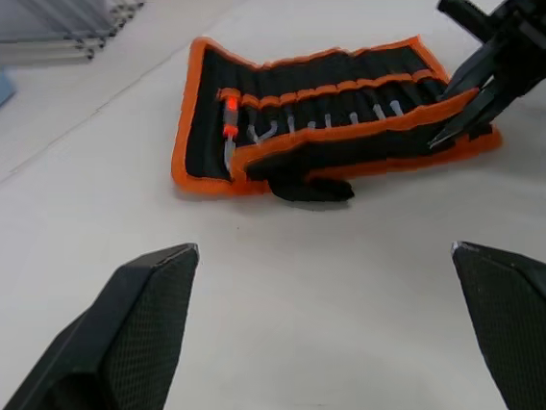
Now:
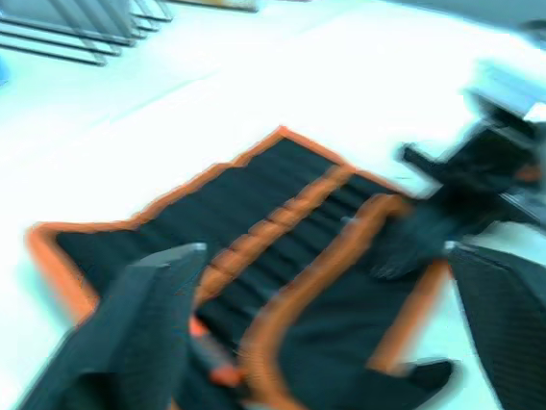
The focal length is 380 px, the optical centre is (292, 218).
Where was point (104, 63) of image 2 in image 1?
[93, 55]
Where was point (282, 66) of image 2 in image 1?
[258, 15]
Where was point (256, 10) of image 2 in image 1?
out of view
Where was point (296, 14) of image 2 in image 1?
out of view
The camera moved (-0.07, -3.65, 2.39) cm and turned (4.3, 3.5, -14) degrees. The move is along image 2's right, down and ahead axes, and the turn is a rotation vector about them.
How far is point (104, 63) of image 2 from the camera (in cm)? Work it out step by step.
Same point in image 1: (93, 55)
Lens distortion: small
Without the rotation = (93, 55) rotated by (-4.3, -3.5, 14) degrees = (112, 38)
Shift in y = 38 - 63 = -25 px
Pixels from centre = 38 - 218 = -180 px
Depth = (focal length · move down - pixels from centre · move ahead) / shift = (380 · (-3.65) - (-180) · 2.39) / (-25) = (-1387 - (-430.2)) / (-25) = -956.8 / (-25) = 38.3 cm
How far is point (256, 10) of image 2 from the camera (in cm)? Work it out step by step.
Same point in image 1: out of view, so can't triangulate
Depth ≈ 53.9 cm
